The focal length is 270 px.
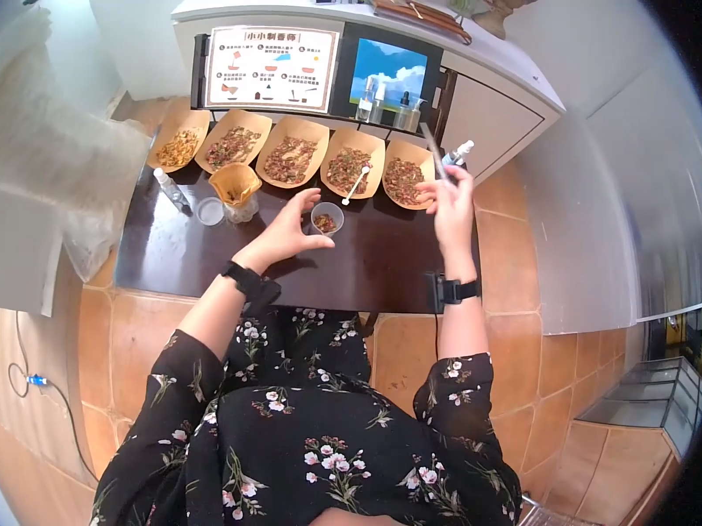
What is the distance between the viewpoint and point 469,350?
14.04 inches

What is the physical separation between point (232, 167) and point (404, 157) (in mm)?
394

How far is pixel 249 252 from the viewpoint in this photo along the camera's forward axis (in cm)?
37.2

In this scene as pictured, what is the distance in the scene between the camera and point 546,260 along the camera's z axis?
158.1cm

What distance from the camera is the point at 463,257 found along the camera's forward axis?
1.188 feet

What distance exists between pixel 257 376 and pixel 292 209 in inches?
11.31

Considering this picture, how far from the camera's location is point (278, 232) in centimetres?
39.4

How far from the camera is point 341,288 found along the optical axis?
0.60 meters

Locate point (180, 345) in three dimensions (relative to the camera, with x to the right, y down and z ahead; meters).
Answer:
(-0.217, 0.109, 0.287)

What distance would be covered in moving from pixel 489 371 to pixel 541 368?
1.62 meters

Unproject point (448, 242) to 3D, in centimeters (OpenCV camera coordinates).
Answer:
(13.7, -2.9, 36.1)

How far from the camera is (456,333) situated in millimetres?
365

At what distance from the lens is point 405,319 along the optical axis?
3.973ft

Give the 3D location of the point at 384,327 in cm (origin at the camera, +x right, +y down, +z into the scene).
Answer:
(15.2, 28.2, 116.1)

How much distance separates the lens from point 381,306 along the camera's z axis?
0.64 m

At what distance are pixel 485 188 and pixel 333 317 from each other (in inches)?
58.84

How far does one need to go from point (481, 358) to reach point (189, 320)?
0.42m
